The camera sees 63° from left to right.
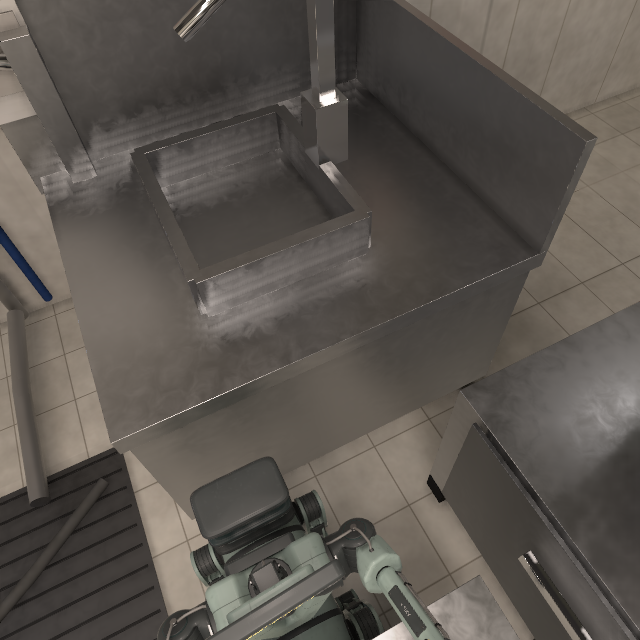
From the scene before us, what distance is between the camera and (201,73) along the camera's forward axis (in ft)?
7.082

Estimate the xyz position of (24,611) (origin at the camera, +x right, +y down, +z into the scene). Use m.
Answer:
(-1.160, 1.144, 2.038)

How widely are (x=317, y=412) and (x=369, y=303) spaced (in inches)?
20.13

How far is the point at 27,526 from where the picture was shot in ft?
7.318

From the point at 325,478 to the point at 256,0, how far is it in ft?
6.566

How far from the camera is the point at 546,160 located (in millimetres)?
1595

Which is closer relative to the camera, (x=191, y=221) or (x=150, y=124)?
(x=191, y=221)

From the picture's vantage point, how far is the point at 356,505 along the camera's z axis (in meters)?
2.235

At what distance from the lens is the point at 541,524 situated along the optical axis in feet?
4.597

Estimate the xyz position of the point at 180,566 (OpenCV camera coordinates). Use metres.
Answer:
(-0.570, 1.008, 2.123)

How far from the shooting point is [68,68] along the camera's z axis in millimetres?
1923

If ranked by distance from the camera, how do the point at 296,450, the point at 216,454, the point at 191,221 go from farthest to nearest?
the point at 296,450, the point at 191,221, the point at 216,454

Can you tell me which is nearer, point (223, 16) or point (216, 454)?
point (216, 454)

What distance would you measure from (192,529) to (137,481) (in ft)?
1.151

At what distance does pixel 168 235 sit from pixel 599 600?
1.580m

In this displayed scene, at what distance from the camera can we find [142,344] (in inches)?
64.87

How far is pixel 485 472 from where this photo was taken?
5.266 feet

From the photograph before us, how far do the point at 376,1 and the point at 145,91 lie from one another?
1003 millimetres

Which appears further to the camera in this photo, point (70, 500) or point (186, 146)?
point (70, 500)

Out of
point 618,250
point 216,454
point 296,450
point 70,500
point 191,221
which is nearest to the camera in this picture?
point 216,454

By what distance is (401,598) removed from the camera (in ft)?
3.429

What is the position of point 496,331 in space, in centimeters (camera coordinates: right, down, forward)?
(74.1, 4.8, 218.1)

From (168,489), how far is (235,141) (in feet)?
4.476
